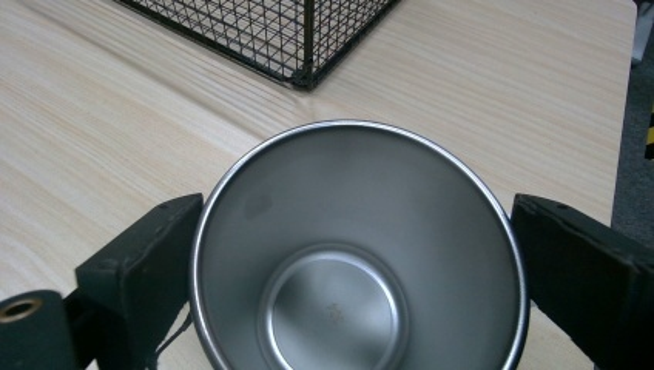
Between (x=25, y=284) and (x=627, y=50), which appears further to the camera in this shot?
(x=627, y=50)

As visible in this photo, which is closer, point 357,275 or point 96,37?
point 357,275

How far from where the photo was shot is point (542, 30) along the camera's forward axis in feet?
1.06

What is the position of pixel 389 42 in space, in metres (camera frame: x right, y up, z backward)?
(0.056, 0.126, -0.296)

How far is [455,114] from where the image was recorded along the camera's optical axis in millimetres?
254

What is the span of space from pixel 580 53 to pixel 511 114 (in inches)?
4.88

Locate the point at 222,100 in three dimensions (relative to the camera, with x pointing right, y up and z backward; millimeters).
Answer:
(-76, 62, -247)

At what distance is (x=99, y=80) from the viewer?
0.824 feet

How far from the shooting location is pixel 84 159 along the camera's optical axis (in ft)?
0.70

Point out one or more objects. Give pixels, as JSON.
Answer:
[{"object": "steel cup", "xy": [340, 309]}]

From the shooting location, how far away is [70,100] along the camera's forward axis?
0.24m

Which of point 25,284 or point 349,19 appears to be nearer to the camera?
point 25,284

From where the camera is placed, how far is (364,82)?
267mm

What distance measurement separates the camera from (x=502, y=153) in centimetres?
23.7

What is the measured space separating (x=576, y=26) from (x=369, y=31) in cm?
21.1

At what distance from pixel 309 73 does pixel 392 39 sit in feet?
0.33

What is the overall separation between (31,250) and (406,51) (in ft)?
0.97

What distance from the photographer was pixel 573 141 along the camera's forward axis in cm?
24.8
